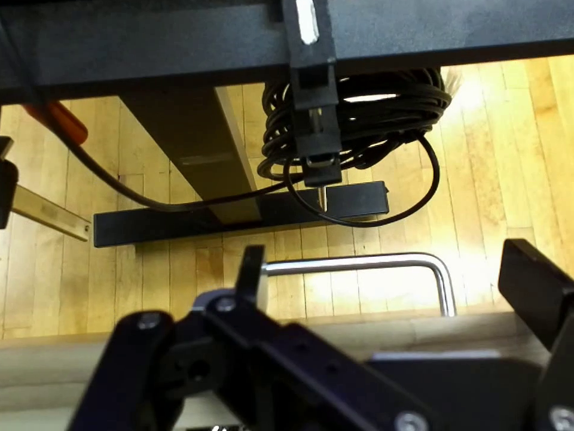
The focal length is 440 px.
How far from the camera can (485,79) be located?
1052 mm

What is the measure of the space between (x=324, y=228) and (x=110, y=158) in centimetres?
52.1

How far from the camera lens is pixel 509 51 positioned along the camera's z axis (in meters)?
0.20

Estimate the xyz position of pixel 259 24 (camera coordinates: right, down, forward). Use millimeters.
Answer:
(-12, -87, 199)

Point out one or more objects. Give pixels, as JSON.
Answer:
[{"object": "metal drawer handle", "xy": [358, 262]}]

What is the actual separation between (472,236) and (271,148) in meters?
0.78

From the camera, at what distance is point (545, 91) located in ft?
3.41

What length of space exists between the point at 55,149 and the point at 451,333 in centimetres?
108.2

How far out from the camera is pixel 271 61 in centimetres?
19.6

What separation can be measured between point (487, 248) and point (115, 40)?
933 millimetres

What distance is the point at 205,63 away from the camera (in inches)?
7.74

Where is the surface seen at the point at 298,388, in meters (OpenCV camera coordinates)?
(0.002, 0.032, 0.083)

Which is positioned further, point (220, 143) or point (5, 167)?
point (220, 143)

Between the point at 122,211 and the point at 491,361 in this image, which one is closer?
the point at 491,361

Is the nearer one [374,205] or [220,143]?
[220,143]

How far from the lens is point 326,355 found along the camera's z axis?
86mm

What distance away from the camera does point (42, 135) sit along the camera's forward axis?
104.2cm

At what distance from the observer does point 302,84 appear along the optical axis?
6.36 inches
